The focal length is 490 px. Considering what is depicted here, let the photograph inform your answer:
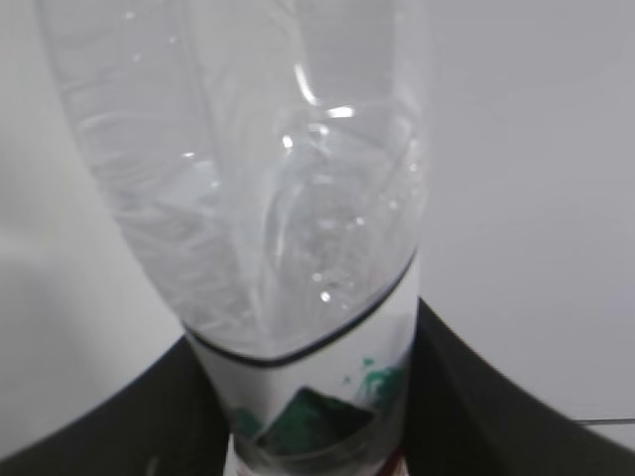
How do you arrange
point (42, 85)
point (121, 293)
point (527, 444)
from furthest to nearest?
point (121, 293) → point (42, 85) → point (527, 444)

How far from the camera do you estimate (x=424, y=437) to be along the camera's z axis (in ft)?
0.293

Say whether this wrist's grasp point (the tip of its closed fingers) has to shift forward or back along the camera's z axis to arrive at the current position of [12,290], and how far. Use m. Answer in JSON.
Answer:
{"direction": "forward", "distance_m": 0.067}

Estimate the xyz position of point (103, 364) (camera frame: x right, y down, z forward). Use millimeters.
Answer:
(-105, 70, 238)

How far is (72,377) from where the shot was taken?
215mm

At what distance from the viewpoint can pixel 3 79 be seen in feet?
0.641

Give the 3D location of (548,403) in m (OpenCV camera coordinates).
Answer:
(0.160, 0.129, 0.345)

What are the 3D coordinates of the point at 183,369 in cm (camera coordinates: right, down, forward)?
(-2.3, 2.5, 8.3)

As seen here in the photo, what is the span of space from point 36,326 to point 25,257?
0.093ft

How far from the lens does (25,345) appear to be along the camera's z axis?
190mm

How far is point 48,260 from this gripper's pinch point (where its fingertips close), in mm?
144

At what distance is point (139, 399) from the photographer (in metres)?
0.075

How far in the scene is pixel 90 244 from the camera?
239mm

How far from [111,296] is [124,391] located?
0.190 m

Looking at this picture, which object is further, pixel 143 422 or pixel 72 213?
pixel 72 213

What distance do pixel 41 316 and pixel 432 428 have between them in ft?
0.581

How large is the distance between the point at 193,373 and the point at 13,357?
0.462ft

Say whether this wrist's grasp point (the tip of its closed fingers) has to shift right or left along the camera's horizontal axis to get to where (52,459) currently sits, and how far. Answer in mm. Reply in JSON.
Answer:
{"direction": "left", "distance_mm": 31}

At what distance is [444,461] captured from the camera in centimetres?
7.6

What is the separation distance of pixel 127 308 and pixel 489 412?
23.2 centimetres

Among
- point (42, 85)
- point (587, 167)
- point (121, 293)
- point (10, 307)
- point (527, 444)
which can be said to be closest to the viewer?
point (527, 444)

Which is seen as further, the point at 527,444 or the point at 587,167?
the point at 587,167

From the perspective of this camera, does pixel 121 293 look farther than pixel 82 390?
Yes

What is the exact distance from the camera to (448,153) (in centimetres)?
33.1

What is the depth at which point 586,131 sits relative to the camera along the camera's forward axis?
1.043 ft

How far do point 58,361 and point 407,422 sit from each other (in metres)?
0.167

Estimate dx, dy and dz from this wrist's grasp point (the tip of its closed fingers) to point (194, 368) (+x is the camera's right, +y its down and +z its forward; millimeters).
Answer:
(-20, 0, -37)
